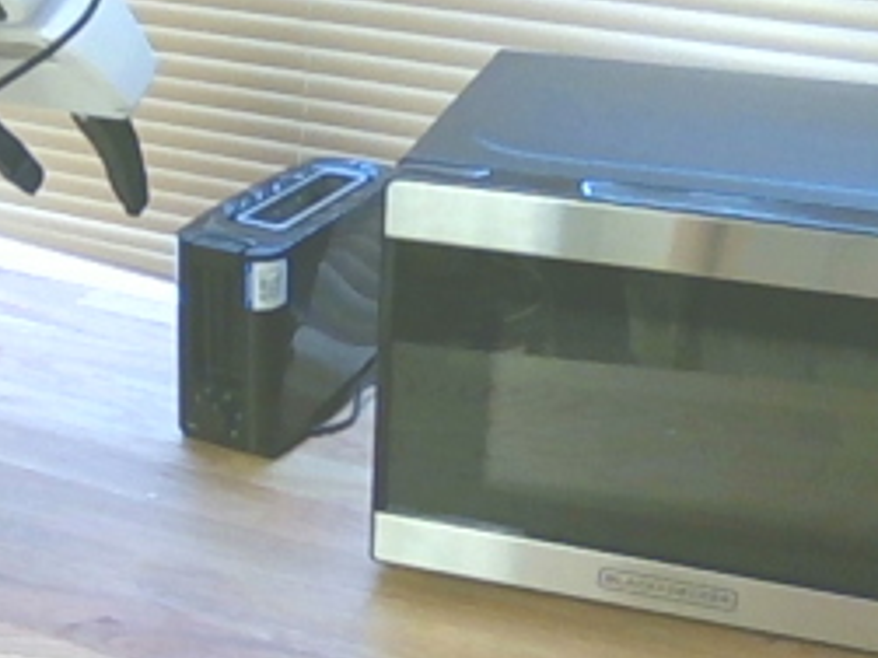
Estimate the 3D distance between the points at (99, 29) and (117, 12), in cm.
1.5
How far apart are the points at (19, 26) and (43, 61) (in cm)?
3.7
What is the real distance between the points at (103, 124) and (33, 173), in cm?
12.3
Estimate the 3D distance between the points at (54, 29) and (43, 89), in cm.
6.8
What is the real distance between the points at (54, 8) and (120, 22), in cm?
3.8
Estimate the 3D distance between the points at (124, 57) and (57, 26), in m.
0.042
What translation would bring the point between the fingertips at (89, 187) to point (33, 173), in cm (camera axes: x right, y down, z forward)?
-3.7, -1.1, 1.2
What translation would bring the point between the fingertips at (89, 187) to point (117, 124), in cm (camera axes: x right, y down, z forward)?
2.9, -1.8, -8.3
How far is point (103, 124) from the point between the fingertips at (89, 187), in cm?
10.0
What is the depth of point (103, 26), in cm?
68.7
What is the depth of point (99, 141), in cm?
77.6
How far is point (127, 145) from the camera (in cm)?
78.8
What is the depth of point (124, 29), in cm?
69.8
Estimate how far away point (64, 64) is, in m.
0.708
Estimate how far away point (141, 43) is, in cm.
71.1
